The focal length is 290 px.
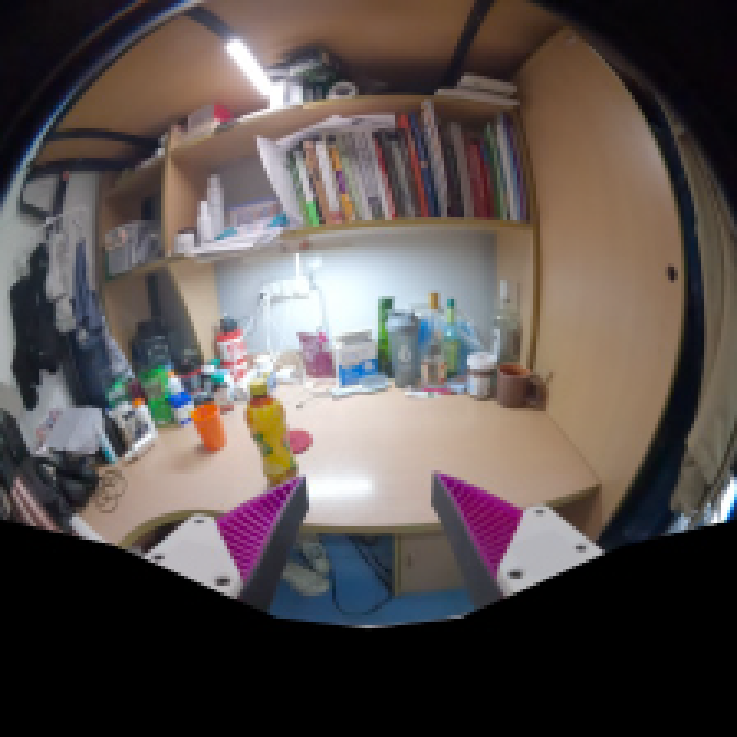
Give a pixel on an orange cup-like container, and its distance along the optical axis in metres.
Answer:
[208,422], 0.562 metres

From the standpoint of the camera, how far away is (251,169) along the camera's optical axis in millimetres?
788

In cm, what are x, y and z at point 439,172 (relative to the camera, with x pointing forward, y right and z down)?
(54.8, 16.2, -45.7)

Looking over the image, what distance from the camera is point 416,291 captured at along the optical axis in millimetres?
999

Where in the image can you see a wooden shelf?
[363, 231]

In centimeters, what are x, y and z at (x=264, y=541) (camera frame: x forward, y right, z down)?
(8.3, -3.7, 6.2)

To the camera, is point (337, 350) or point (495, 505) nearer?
point (495, 505)

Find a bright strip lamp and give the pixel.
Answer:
[251, 67]

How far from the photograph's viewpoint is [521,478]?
0.45m

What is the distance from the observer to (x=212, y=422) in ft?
1.86

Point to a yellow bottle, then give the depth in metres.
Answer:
(268,432), 0.440 metres

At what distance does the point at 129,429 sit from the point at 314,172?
2.830ft

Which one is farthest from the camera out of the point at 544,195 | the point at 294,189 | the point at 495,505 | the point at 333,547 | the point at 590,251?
the point at 333,547

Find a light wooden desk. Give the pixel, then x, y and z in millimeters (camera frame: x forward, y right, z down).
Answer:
(396, 468), at (526, 50, 195)

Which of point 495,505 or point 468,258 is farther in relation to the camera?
point 468,258

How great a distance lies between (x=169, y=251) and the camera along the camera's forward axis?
2.075 feet

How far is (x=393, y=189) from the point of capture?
611mm

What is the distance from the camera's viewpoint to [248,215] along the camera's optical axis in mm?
789

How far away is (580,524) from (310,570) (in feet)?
3.29

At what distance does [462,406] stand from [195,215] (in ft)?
3.38

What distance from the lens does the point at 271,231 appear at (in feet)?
1.93

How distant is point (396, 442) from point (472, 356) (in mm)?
327
